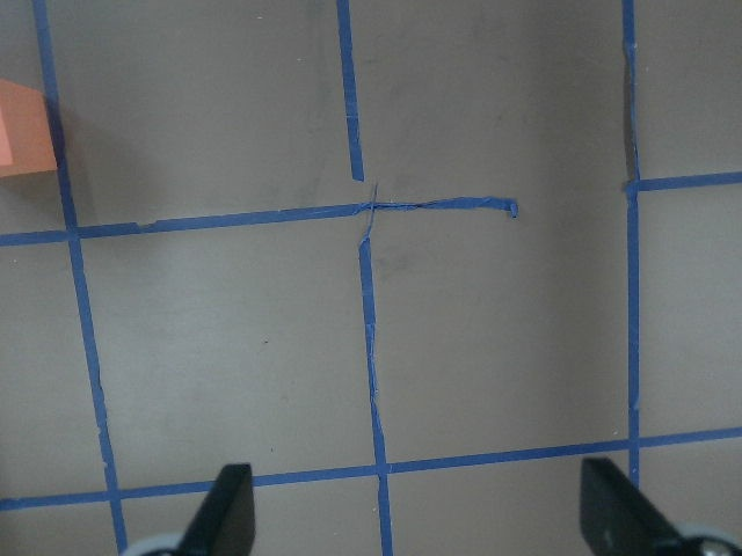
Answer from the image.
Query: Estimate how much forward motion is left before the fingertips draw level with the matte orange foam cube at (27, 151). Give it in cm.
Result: 25.5 cm
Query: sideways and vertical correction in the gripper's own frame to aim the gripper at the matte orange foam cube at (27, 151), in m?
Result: left by 0.275 m, up by 0.129 m
